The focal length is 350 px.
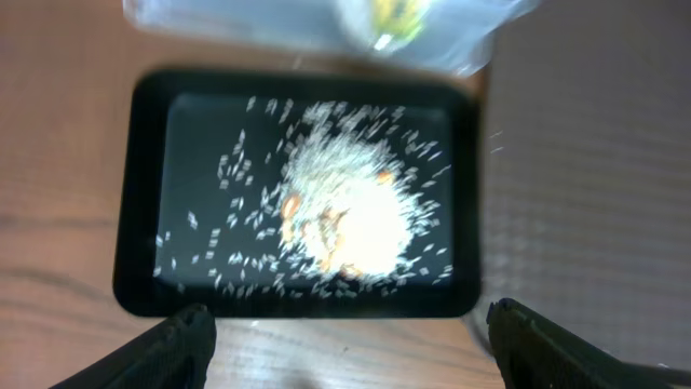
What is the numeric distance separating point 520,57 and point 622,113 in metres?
0.116

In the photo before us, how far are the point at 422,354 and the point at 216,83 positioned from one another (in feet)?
0.936

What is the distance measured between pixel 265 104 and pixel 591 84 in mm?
316

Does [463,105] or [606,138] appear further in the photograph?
[606,138]

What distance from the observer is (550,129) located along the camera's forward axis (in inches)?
13.06

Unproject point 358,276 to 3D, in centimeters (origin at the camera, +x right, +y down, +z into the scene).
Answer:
(0.9, 6.8, 29.7)

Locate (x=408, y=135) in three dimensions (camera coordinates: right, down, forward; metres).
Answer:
(0.055, -0.054, 0.317)

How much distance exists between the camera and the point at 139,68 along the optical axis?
303mm

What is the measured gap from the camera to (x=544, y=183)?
1.065 ft

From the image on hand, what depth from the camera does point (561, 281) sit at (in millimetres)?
315

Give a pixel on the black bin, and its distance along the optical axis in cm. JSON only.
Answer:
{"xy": [141, 195], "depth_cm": 27.1}

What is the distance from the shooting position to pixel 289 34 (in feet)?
1.025

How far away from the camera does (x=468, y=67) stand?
328 mm

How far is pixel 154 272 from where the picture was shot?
0.281 metres

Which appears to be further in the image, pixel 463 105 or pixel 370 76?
pixel 370 76

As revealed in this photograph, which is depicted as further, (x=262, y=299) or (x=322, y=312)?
(x=262, y=299)

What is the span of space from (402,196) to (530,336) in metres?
0.236

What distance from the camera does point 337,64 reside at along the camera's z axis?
31.9cm
